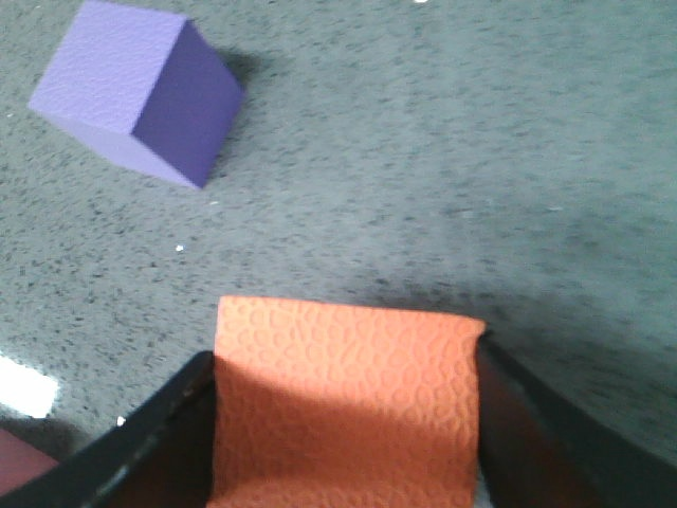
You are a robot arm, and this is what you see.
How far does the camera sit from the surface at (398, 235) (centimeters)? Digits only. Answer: 23.4
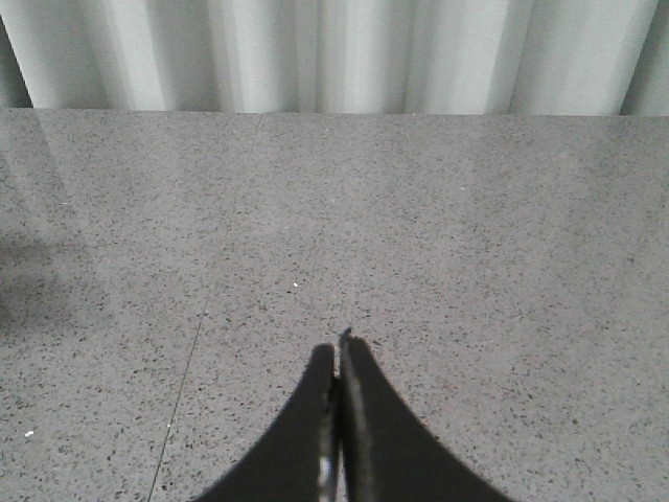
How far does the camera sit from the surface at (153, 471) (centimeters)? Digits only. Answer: 28.0
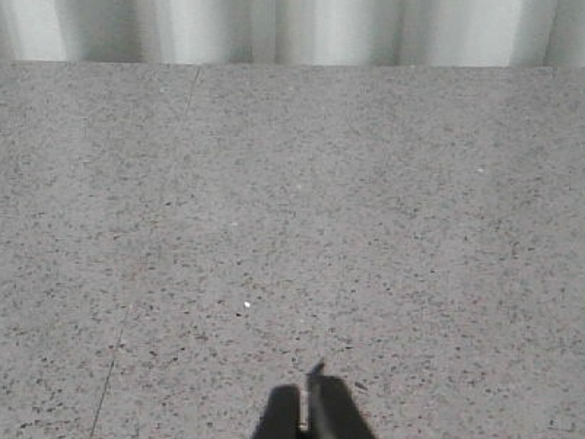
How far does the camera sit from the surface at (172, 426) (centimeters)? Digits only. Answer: 32.8
